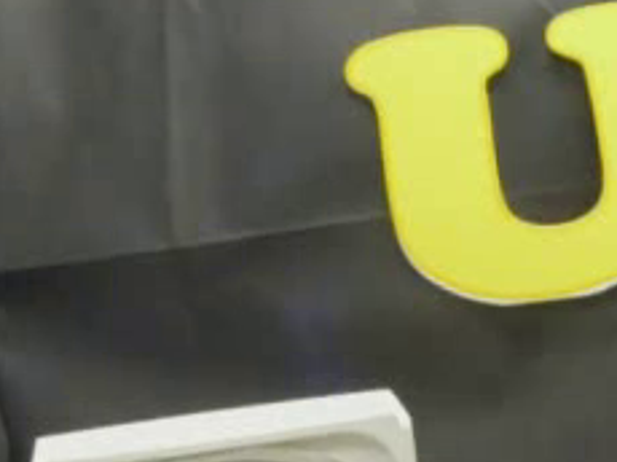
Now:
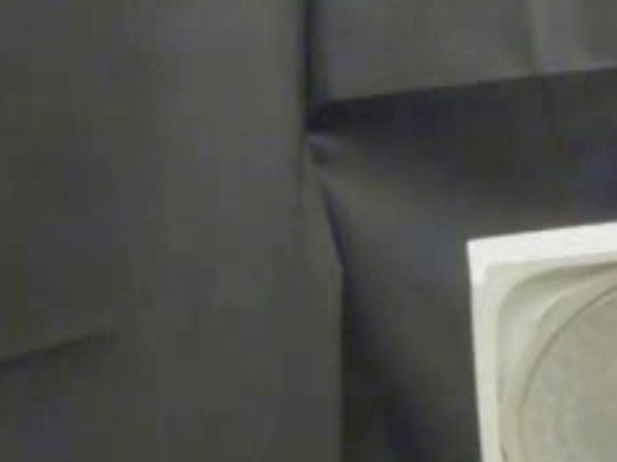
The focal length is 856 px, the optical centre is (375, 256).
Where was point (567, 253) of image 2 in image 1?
[125, 449]
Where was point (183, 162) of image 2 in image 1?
out of view
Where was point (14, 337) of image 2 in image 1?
out of view
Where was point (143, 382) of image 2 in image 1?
out of view
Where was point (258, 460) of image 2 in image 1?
out of view
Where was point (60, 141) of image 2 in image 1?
out of view
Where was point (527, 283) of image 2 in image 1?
out of view
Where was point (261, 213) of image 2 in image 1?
out of view
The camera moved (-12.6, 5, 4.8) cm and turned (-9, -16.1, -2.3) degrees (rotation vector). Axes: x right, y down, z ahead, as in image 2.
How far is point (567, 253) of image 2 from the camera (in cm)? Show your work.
Same point in image 1: (125, 449)
Lens distortion: too large to triangulate
Depth ≈ 47.7 cm
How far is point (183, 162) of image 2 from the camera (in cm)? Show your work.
Same point in image 1: out of view, so can't triangulate
Depth ≈ 85.4 cm
